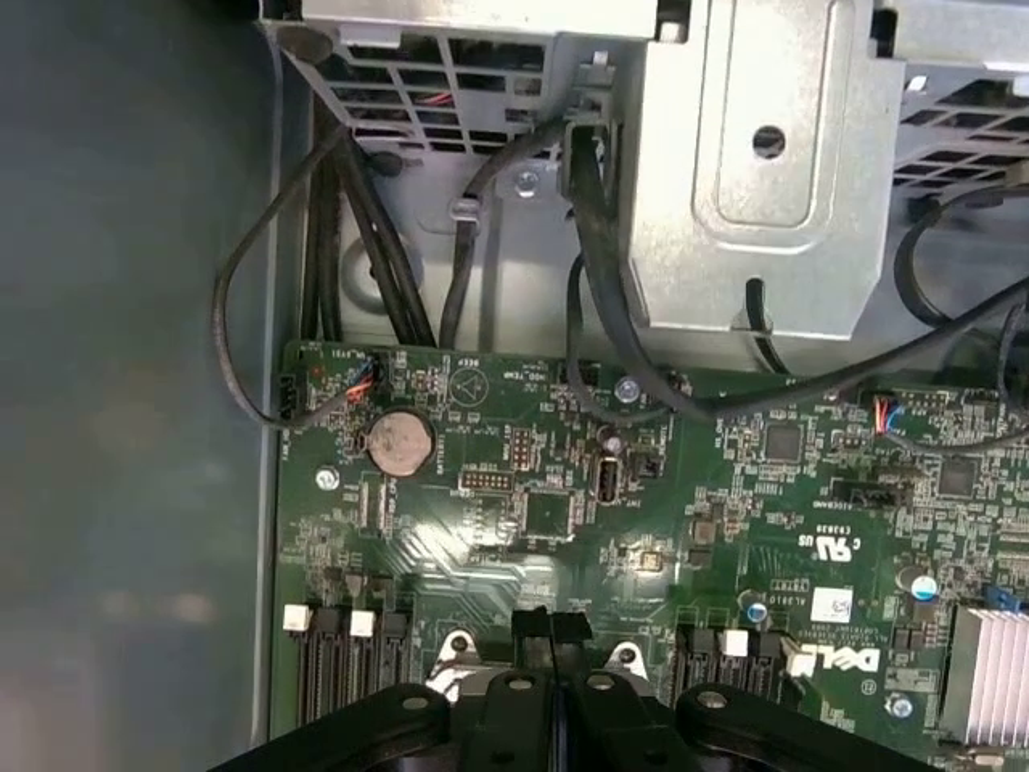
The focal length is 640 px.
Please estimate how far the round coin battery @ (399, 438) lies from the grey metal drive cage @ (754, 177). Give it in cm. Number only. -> 12.8
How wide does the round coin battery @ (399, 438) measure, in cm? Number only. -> 2.1
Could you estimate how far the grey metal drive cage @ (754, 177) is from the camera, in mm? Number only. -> 119
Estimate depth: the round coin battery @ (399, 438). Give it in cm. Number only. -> 20.2
